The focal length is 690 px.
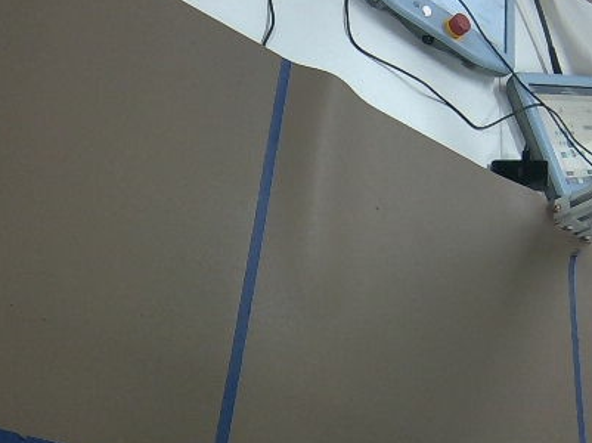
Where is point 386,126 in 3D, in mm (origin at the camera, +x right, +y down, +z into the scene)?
(90, -95, 704)

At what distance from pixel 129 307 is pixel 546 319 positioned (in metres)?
0.460

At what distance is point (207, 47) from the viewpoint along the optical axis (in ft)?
2.011

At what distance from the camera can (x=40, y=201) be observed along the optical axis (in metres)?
0.472

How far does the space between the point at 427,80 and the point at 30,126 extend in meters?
0.608

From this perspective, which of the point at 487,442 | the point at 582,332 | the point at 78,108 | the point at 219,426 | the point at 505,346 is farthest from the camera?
the point at 582,332

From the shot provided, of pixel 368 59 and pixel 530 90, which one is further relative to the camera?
pixel 530 90

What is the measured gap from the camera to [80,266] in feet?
1.538

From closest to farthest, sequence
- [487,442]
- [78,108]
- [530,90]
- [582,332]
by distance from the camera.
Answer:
[78,108] < [487,442] < [582,332] < [530,90]

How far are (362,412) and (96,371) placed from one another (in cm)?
22.2

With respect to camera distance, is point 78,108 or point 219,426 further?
point 78,108

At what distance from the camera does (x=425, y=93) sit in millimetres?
944

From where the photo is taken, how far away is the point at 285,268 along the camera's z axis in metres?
0.566

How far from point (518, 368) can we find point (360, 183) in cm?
24.1

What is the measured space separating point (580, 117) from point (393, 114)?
369mm

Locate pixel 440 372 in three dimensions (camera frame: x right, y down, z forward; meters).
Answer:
(0.131, 0.137, 0.617)

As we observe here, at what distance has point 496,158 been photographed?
3.206 ft

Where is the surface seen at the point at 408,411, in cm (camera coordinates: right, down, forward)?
(9.6, 16.2, 57.9)

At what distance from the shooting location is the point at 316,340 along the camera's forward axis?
1.823ft

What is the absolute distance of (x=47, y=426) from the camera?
415 mm

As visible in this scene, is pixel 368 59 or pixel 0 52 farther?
pixel 368 59

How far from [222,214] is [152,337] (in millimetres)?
122

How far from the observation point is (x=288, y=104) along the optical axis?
64.1 cm
